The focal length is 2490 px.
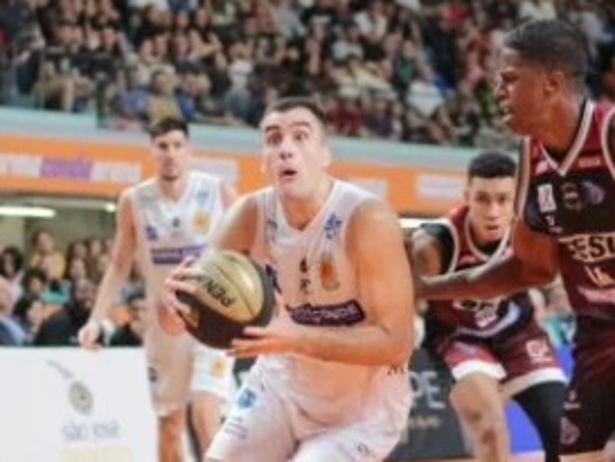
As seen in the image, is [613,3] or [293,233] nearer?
[293,233]

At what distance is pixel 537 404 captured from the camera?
11.1m

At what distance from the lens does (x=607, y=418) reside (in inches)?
323

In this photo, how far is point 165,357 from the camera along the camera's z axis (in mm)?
13446

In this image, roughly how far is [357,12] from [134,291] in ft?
29.8

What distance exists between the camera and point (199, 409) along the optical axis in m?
13.4

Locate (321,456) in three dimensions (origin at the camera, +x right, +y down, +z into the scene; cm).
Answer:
(4, 73, 800)

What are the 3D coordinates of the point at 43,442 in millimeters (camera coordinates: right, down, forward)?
(-1985, 1595, 18757)

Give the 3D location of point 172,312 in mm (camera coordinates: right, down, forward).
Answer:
(-411, 246, 7560)

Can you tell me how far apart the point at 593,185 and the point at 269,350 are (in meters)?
1.25

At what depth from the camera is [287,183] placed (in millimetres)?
8106

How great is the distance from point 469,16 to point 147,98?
841 centimetres

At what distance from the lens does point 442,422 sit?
73.0 ft

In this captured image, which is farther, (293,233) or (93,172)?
(93,172)

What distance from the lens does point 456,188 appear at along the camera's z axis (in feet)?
95.1

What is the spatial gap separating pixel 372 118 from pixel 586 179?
20170mm

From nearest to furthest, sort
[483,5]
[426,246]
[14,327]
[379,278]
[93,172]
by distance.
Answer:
[379,278]
[426,246]
[14,327]
[93,172]
[483,5]

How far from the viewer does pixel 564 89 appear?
7944mm

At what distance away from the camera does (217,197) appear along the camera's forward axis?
44.5 ft

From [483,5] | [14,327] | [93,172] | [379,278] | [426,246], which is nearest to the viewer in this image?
[379,278]

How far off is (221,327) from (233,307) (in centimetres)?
7

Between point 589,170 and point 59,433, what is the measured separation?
37.5 ft

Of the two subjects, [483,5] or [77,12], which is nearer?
[77,12]
